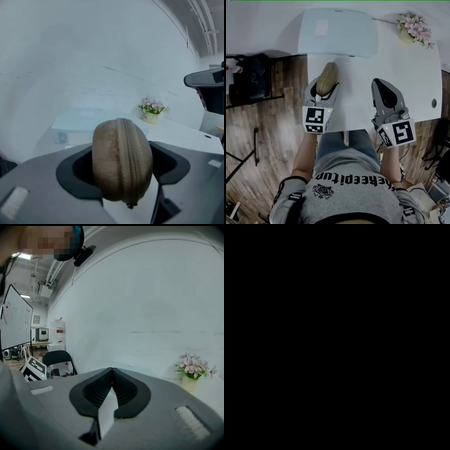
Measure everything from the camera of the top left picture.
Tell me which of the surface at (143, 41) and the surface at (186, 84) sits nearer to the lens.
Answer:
The surface at (186, 84)
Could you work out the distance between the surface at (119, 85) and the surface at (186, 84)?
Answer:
38.2 cm
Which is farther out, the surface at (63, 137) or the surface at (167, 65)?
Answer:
The surface at (167, 65)
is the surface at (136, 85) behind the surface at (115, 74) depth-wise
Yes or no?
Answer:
Yes
